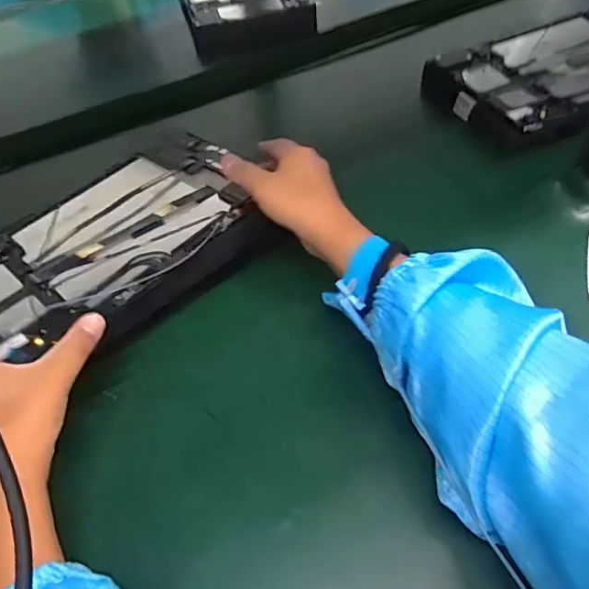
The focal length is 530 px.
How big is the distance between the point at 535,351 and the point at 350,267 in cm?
12.1

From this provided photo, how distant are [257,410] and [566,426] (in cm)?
17.2

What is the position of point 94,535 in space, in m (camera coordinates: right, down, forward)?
(-0.108, 0.130, 0.285)

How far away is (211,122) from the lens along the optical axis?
3.353 ft

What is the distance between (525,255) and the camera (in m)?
0.410

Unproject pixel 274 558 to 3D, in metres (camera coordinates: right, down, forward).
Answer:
(-0.011, 0.141, 0.284)

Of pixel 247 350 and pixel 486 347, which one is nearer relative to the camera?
pixel 486 347

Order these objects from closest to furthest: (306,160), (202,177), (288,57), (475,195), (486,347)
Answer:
(486,347)
(306,160)
(202,177)
(475,195)
(288,57)

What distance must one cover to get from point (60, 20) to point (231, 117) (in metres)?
0.473

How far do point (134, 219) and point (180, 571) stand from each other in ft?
0.819

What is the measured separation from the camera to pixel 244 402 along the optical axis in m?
0.336

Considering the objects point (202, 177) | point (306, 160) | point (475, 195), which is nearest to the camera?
point (306, 160)

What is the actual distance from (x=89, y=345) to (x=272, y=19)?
1.640 feet

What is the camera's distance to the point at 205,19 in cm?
63.0

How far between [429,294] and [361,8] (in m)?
1.388

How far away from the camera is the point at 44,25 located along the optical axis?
3.682 ft

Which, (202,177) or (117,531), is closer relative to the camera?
(117,531)

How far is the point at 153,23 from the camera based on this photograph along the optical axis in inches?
44.33

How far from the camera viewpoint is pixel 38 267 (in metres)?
0.381

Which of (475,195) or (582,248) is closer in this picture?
(582,248)

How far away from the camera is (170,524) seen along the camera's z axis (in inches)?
11.56

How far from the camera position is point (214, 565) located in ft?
0.926

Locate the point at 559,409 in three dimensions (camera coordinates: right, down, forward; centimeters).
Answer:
(11.9, 5.2, 24.2)
